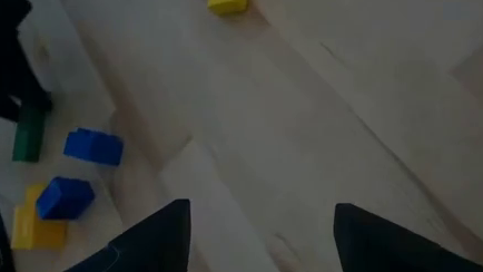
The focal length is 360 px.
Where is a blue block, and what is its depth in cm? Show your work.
Location: (67, 197)
Endpoints: (65, 177), (65, 219)
Apparent size = 219 - 177 = 42 px
Physical size ≈ 3.6 cm
Depth = focal length * physical size / apparent size = 360 * 3.6 / 42 = 30.9 cm
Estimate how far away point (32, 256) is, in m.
0.343
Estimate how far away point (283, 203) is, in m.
0.218
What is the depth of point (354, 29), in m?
0.212
